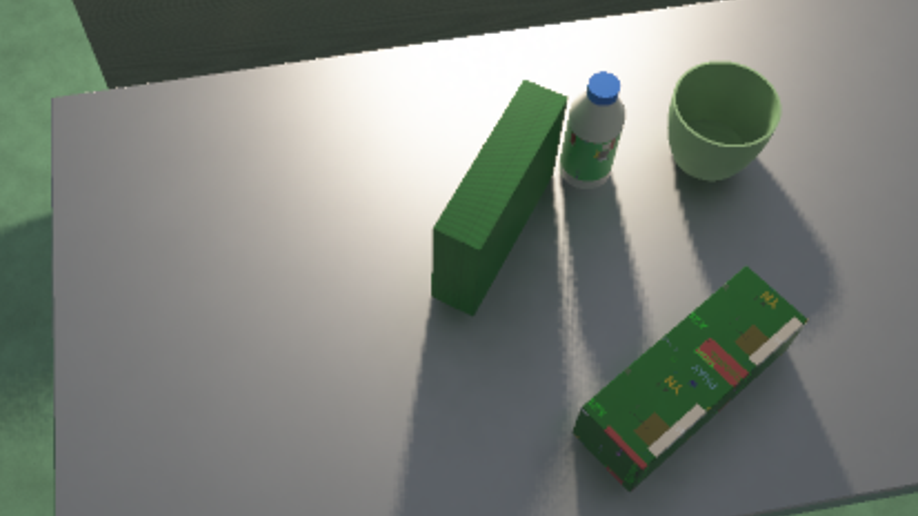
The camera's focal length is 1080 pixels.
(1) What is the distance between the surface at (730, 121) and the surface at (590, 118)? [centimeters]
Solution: 20.1 cm
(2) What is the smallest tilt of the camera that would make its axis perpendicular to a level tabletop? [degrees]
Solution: 28 deg
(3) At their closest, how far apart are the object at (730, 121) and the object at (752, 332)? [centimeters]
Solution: 11.6 cm
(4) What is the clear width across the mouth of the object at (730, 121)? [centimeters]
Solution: 9.8 cm
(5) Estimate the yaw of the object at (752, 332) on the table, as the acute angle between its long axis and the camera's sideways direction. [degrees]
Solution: 41 deg
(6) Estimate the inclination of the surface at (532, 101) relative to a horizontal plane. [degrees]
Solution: 0 deg
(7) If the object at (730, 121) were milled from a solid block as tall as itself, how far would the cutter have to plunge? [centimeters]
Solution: 7.8 cm
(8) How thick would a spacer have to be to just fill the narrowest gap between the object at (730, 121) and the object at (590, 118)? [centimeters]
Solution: 5.1 cm
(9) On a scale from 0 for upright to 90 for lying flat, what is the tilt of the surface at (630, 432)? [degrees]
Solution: 90 deg
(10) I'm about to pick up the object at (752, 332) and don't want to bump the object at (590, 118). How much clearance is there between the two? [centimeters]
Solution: 16.6 cm
